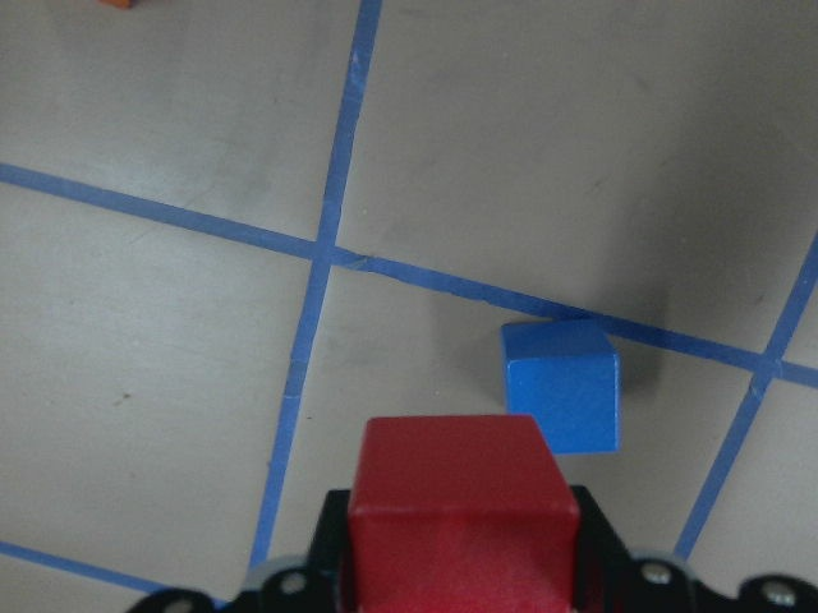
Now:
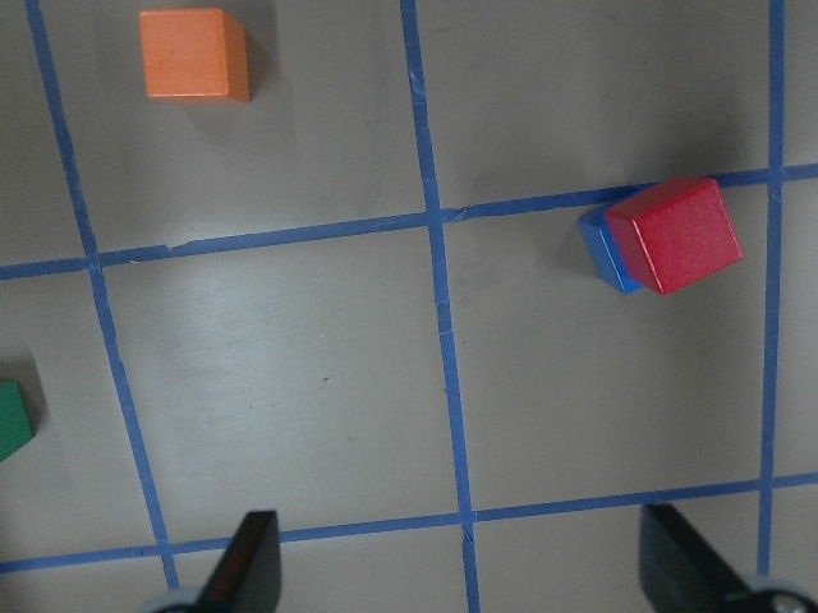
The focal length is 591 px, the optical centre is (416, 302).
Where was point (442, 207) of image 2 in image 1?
[338, 245]
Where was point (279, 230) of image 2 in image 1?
[119, 192]
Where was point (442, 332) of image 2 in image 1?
[288, 395]
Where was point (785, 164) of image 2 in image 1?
[785, 357]
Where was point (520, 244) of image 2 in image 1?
[421, 327]
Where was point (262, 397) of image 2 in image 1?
[40, 387]
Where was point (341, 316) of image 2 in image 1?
[168, 328]
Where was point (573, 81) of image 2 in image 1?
[562, 150]
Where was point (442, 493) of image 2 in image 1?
[227, 575]
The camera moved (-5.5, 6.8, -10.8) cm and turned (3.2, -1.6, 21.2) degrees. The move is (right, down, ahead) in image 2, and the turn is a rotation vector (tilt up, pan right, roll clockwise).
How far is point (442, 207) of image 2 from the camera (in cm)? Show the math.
In image 1: (338, 245)
Lens distortion: small
Corrected for the turn = (338, 245) rotated by (-3.2, 1.6, -21.2) degrees = (345, 306)
Disparity in y = 306 - 207 = 99 px
Pixels from centre = 306 - 302 = 4 px
Depth = (focal length * move down - pixels from centre * move ahead) / disparity = (591 * 6.8 - 4 * (-10.8)) / 99 = (4018.8 - (-43.2)) / 99 = 4062 / 99 = 41.0 cm
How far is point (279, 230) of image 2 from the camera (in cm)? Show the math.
In image 1: (119, 192)
Lens distortion: small
Corrected for the turn = (119, 192) rotated by (-3.2, 1.6, -21.2) degrees = (127, 336)
Disparity in x = 127 - 279 = -152 px
Pixels from centre = 127 - 416 = -289 px
Depth = (focal length * move right - pixels from centre * move ahead) / disparity = (591 * (-5.5) - (-289) * (-10.8)) / (-152) = (-3250.5 - 3121.2) / (-152) = -6371.7 / (-152) = 41.9 cm
